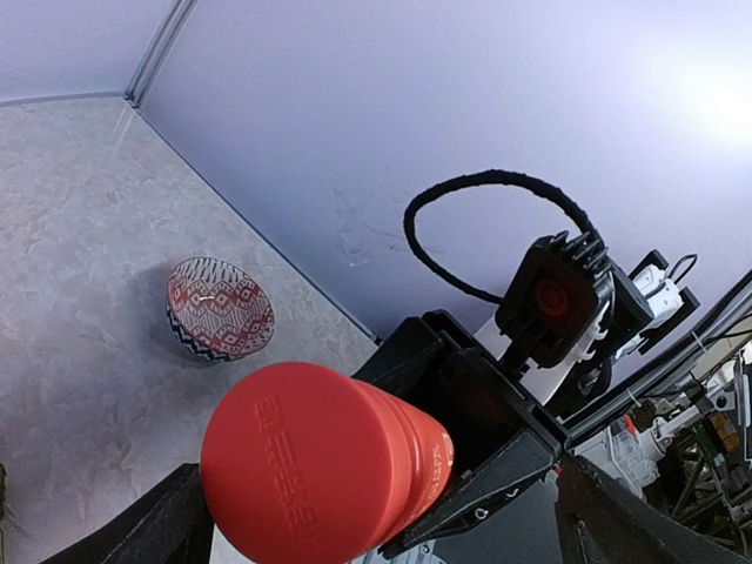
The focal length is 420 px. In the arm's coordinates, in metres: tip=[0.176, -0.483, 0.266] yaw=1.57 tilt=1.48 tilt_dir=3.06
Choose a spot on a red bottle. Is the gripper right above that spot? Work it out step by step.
Red bottle: at (320, 464)
Going straight down, the gripper lands at: (382, 488)
Offset right in the picture ≈ -0.021 m
Offset up in the picture ≈ -0.004 m
Picture right, in the arm's axes = (cos(yaw), sin(yaw)) = (cos(1.57), sin(1.57)) = (0.001, 1.000)
Picture up, in the arm's axes = (-sin(yaw), cos(yaw)) = (-1.000, 0.001)
Move = offset right × picture right + offset up × picture up = -0.021 × (0.001, 1.000) + (-0.004) × (-1.000, 0.001) = (0.004, -0.021) m
New position = tip + move = (0.176, -0.483) + (0.004, -0.021) = (0.180, -0.504) m
Length of the move = √(0.004² + (-0.021)²) = 0.021 m
Lined up (within 0.02 m)? 0.021 ≥ 0.02, so no
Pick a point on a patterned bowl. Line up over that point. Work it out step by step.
Patterned bowl: at (220, 314)
Going straight down, the gripper lands at: (382, 488)
Offset right in the picture ≈ -0.029 m
Offset up in the picture ≈ 0.289 m
Picture right, in the arm's axes = (cos(yaw), sin(yaw)) = (cos(1.57), sin(1.57)) = (0.001, 1.000)
Picture up, in the arm's axes = (-sin(yaw), cos(yaw)) = (-1.000, 0.001)
Move = offset right × picture right + offset up × picture up = -0.029 × (0.001, 1.000) + 0.289 × (-1.000, 0.001) = (-0.289, -0.029) m
New position = tip + move = (0.176, -0.483) + (-0.289, -0.029) = (-0.113, -0.512) m
Length of the move = √((-0.289)² + (-0.029)²) = 0.290 m
Lined up already (within 0.02 m)? 0.290 ≥ 0.02, so no
